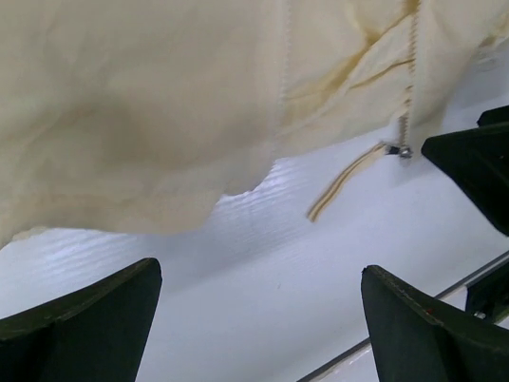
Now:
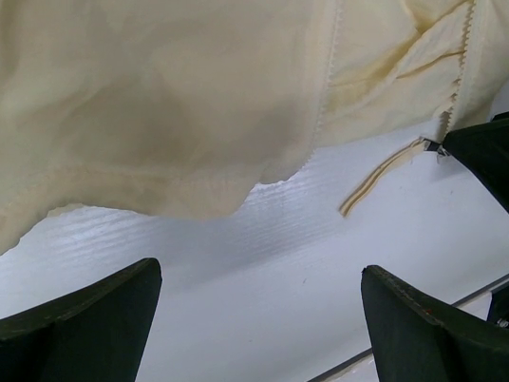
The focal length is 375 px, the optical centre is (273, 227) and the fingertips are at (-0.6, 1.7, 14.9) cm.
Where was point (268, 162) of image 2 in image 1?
[231, 174]
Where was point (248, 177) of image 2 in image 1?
[212, 190]
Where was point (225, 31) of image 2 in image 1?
[180, 56]
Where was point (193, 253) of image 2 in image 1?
[166, 265]
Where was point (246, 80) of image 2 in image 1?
[203, 99]
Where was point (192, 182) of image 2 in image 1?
[157, 199]
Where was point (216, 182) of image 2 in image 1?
[181, 197]
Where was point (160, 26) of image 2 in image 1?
[116, 54]
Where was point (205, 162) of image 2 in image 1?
[169, 178]
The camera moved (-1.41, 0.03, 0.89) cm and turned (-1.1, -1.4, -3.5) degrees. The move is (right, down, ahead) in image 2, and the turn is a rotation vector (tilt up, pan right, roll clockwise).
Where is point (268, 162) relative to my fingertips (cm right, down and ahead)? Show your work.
Same point in image 1: (231, 174)
Lens distortion: small
With the camera's turn undone = (231, 174) rotated by (1.1, 1.4, 3.5) degrees = (244, 165)
Parallax in x = 244 - 268 = -24 px
Pixels from centre = 244 - 273 = -29 px
Depth = (focal length * move right - pixels from centre * move ahead) / parallax = (375 * (-1.41) - (-29) * 0.89) / (-24) = (-528.75 - (-25.81)) / (-24) = -502.94 / (-24) = 21.0 cm
Right of the camera = (x - centre x) * depth / focal length = (268 - 273) * 21.0 / 375 = -0.3 cm
Down from the camera = (y - centre y) * depth / focal length = (162 - 227) * 21.0 / 375 = -3.6 cm
Offset = (right, down, depth) - fingertips = (-0.3, -3.6, 21.0) - (-0.6, 1.7, 14.9) = (0.3, -5.3, 6.1) cm
Between the fingers? no
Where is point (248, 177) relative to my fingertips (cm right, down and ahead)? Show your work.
Same point in image 1: (212, 190)
Lens distortion: small
With the camera's turn undone = (212, 190) rotated by (1.1, 1.4, 3.5) degrees = (224, 179)
Parallax in x = 224 - 248 = -24 px
Pixels from centre = 224 - 273 = -49 px
Depth = (focal length * move right - pixels from centre * move ahead) / parallax = (375 * (-1.41) - (-49) * 0.89) / (-24) = (-528.75 - (-43.61)) / (-24) = -485.14 / (-24) = 20.2 cm
Right of the camera = (x - centre x) * depth / focal length = (248 - 273) * 20.2 / 375 = -1.3 cm
Down from the camera = (y - centre y) * depth / focal length = (177 - 227) * 20.2 / 375 = -2.7 cm
Offset = (right, down, depth) - fingertips = (-1.3, -2.7, 20.2) - (-0.6, 1.7, 14.9) = (-0.7, -4.4, 5.3) cm
Between the fingers? no
